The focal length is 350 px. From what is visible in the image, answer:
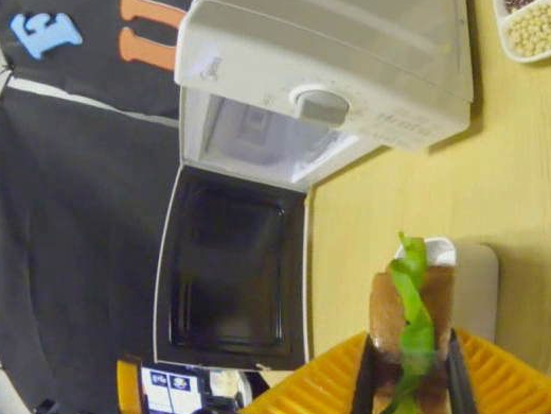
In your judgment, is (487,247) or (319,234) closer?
(487,247)

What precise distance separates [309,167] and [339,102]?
0.291 meters

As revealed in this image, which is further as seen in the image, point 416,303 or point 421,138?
point 421,138

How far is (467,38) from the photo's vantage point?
246 mm

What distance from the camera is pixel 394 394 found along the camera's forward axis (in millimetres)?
108

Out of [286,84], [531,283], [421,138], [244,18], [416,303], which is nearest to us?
[416,303]

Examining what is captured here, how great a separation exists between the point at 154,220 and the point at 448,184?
1291 mm

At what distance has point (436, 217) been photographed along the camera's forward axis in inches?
10.81

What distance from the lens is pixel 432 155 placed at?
0.294 meters

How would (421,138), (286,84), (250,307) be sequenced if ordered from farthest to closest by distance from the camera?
1. (250,307)
2. (421,138)
3. (286,84)

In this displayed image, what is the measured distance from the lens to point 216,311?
0.498 metres

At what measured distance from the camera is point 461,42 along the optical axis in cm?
24.2

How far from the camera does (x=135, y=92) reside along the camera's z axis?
3.500 feet

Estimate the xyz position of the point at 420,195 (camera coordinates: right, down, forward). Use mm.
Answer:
(139, -12, 304)

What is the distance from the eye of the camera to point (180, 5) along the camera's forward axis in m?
0.650

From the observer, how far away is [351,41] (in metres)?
0.206

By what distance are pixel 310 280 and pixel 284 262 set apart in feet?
0.179

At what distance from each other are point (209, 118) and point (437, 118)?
11.10 inches

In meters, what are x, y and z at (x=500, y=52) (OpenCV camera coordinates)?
(0.187, -0.161, 0.221)

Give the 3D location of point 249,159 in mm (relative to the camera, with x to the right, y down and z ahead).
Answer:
(-46, -88, 567)

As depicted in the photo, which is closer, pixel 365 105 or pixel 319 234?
pixel 365 105

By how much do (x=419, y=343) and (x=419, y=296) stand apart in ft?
0.071

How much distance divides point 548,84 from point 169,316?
0.555m
